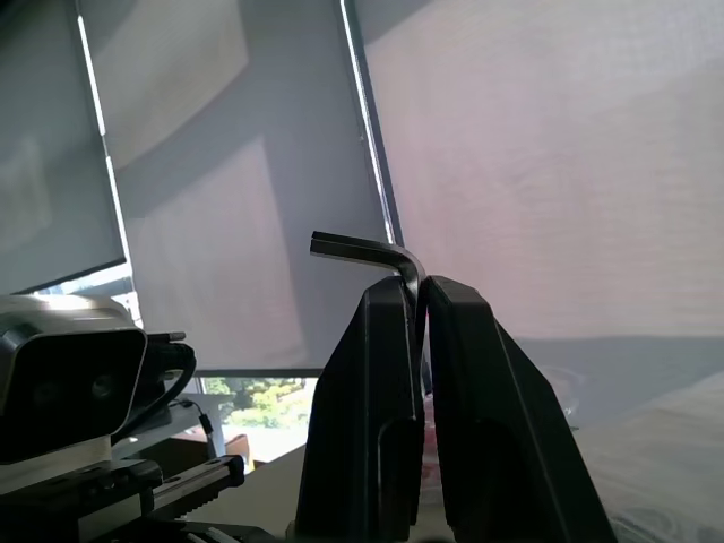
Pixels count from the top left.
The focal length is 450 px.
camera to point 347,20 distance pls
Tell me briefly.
Point 347,20 lies at roughly 82.5 cm from the camera.
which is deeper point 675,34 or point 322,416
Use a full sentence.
When point 675,34 and point 322,416 are compared by camera distance, the farther is point 675,34.
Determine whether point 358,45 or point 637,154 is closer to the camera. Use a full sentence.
Of point 358,45 and point 637,154, the one in front from the camera's view is point 637,154.
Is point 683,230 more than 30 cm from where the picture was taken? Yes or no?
Yes
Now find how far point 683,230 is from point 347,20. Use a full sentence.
Measured point to point, point 347,20 and point 683,230 are 65.4 cm apart.
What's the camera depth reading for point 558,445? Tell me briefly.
The photo places point 558,445 at a depth of 6.0 cm.
